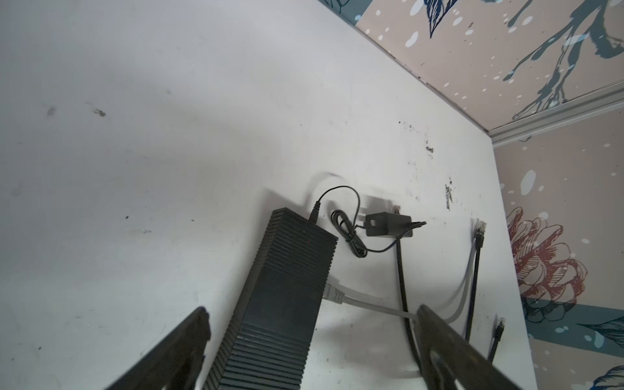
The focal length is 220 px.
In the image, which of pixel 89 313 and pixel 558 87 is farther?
pixel 558 87

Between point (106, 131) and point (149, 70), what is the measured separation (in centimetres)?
6.0

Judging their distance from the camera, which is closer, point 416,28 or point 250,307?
point 250,307

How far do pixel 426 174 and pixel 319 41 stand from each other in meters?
0.271

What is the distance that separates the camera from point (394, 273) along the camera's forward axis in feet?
0.969

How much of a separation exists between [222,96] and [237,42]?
67mm

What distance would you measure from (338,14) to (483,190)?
18.98 inches

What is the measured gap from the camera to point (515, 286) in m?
0.509

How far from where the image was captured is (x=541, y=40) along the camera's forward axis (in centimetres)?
41.6

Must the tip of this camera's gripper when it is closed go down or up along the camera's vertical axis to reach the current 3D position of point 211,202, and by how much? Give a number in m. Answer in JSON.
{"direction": "up", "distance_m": 0.041}

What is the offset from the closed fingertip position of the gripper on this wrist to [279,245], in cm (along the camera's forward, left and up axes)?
(9.1, 2.6, 0.7)

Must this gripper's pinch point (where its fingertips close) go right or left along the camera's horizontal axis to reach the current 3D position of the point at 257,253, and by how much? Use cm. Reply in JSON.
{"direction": "left", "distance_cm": 4.6}

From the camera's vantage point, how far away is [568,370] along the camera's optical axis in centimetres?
47.9

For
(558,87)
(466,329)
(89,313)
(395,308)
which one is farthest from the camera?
(558,87)

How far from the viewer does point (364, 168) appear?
305 mm

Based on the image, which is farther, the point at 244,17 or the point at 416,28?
the point at 416,28

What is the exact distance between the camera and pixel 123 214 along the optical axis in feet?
0.507

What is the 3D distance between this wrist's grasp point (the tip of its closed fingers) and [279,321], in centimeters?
9.6

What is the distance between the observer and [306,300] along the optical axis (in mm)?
190

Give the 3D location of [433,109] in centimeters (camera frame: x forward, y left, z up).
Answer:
(46.1, -25.9, 15.9)

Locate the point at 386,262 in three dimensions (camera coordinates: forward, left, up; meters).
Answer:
(0.291, -0.101, -0.090)

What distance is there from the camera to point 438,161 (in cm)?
42.8

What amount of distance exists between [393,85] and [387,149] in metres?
0.127

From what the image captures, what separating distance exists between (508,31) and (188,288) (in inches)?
24.54

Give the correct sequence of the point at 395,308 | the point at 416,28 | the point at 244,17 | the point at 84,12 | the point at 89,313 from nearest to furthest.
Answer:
the point at 89,313
the point at 84,12
the point at 244,17
the point at 395,308
the point at 416,28

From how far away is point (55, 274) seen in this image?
5.20 inches

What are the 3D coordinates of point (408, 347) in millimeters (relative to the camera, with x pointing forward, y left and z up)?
(281, -126, -189)
